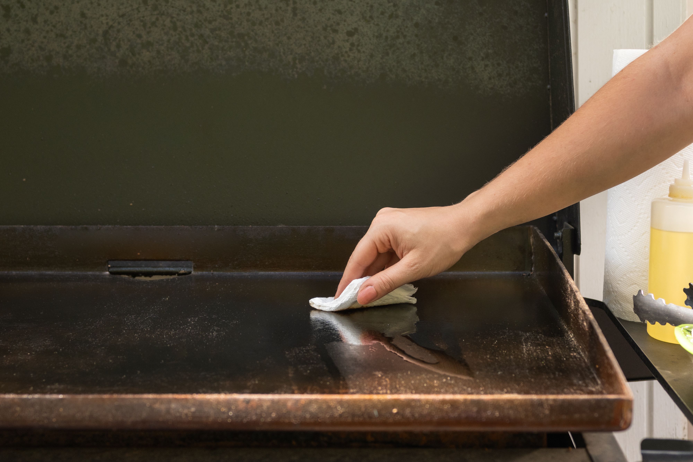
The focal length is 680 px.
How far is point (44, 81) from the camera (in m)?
0.707
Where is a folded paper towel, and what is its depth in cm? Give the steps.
Pixel: (353, 295)
Edges: (310, 302), (415, 291)
Size in the image = √((415 - 310)² + (302 - 291)²) = 106 px
Physical size ≈ 8.7 cm
Depth = focal length × physical size / size in the image = 680 × 8.7 / 106 = 55.8 cm
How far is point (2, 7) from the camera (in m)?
0.698
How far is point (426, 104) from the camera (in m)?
0.697
